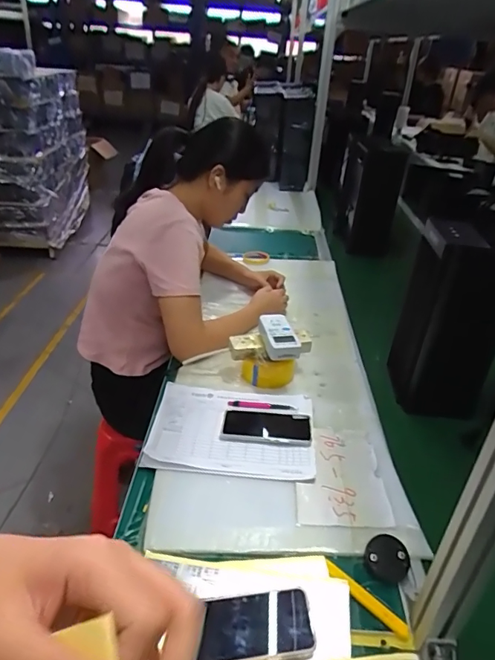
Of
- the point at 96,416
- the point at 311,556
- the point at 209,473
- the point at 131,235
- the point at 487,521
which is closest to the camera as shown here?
the point at 487,521

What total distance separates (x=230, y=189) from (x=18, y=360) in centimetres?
165.6

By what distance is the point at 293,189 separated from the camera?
2380 millimetres

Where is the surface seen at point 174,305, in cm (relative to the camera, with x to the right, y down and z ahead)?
(-15.8, -5.4, 101.5)

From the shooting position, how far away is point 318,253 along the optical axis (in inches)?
67.68

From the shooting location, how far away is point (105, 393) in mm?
1198

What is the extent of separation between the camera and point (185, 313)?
102.3 cm

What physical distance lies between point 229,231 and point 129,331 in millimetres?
915

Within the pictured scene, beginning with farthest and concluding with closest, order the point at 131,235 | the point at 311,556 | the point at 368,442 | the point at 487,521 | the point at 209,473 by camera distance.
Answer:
the point at 131,235, the point at 368,442, the point at 209,473, the point at 311,556, the point at 487,521

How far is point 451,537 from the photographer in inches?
19.51

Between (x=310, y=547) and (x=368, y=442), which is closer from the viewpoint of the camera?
(x=310, y=547)

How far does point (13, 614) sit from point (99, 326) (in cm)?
98.8

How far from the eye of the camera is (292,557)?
0.654m

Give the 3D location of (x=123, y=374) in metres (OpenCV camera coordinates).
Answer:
(-0.308, 0.112, 1.172)

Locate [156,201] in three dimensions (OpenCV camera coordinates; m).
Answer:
(-0.199, -0.280, 1.027)

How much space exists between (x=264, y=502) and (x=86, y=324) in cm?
65.5

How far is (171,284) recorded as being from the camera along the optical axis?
1.008 meters

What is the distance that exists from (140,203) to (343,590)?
0.840 metres

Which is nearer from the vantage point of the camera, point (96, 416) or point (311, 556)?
point (311, 556)

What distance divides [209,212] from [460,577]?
0.898 metres

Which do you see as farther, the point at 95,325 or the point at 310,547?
the point at 95,325

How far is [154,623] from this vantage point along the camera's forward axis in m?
0.192

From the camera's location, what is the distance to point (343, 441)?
2.801ft
